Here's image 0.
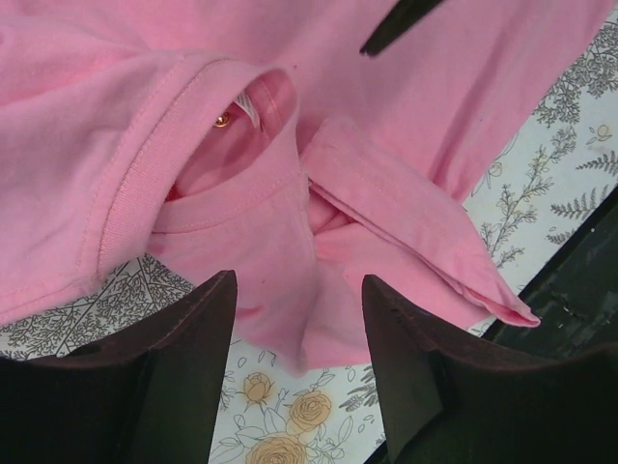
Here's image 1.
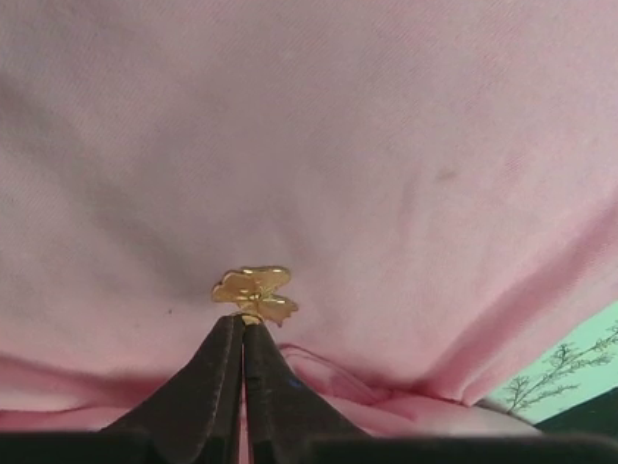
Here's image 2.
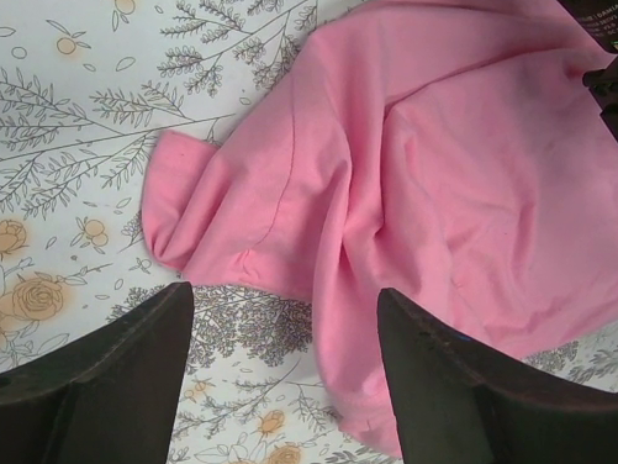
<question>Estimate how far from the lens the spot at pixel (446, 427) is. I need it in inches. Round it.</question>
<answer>3</answer>
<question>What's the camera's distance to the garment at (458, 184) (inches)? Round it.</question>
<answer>14</answer>
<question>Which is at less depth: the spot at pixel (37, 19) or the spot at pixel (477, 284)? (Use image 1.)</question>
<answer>spot at pixel (37, 19)</answer>
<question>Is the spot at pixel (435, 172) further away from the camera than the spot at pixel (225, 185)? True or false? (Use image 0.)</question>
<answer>true</answer>
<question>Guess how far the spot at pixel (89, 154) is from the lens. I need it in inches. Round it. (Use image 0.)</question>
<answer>5</answer>
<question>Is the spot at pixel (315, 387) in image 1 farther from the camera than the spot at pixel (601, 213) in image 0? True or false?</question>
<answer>false</answer>
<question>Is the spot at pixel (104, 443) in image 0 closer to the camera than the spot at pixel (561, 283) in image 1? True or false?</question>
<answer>true</answer>
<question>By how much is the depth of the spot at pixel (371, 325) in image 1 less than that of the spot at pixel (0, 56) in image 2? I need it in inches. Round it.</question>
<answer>2</answer>
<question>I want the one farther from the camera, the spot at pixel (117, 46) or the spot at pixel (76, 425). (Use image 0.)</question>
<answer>spot at pixel (117, 46)</answer>
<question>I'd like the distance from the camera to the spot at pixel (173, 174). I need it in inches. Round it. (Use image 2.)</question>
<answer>11</answer>
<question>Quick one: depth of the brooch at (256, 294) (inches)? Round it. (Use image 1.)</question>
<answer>6</answer>
